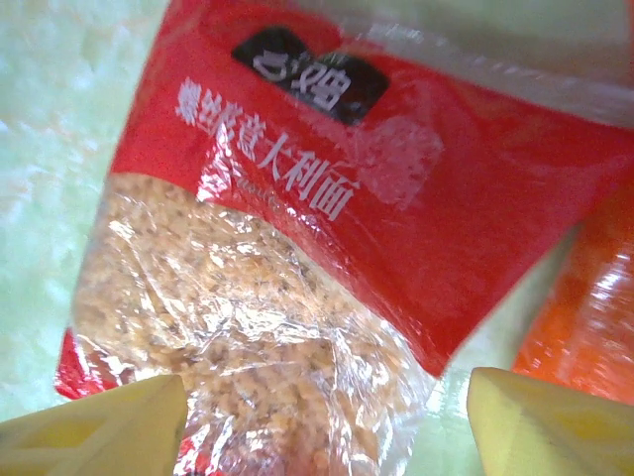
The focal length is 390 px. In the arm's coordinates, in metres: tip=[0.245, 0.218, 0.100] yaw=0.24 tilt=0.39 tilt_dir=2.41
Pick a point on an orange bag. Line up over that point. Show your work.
Orange bag: at (584, 317)
Spot straight below the gripper: (353, 331)
Gap right in the image: about 0.074 m
Gap up in the image: about 0.004 m
Image right, in the arm's axes = (cos(yaw), sin(yaw)) = (cos(0.24), sin(0.24)) = (0.971, 0.238)
Image up, in the arm's axes = (-sin(yaw), cos(yaw)) = (-0.238, 0.971)
Move = gap right * image right + gap up * image up = 0.074 * (0.971, 0.238) + 0.004 * (-0.238, 0.971) = (0.071, 0.021) m
Target = tip + move = (0.245, 0.218) + (0.071, 0.021) = (0.316, 0.239) m
Distance to move = sqrt(0.071^2 + 0.021^2) = 0.074 m
Already lined up (within 0.02 m)? 0.074 >= 0.02, so no
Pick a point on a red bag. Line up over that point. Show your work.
Red bag: at (297, 198)
Spot straight below the gripper: (353, 331)
Gap right in the image: about -0.015 m
Gap up in the image: about 0.046 m
Image right, in the arm's axes = (cos(yaw), sin(yaw)) = (cos(0.24), sin(0.24)) = (0.971, 0.238)
Image up, in the arm's axes = (-sin(yaw), cos(yaw)) = (-0.238, 0.971)
Move = gap right * image right + gap up * image up = -0.015 * (0.971, 0.238) + 0.046 * (-0.238, 0.971) = (-0.026, 0.041) m
Target = tip + move = (0.245, 0.218) + (-0.026, 0.041) = (0.219, 0.259) m
Distance to move = sqrt((-0.026)^2 + 0.041^2) = 0.049 m
Already lined up (within 0.02 m)? 0.049 >= 0.02, so no
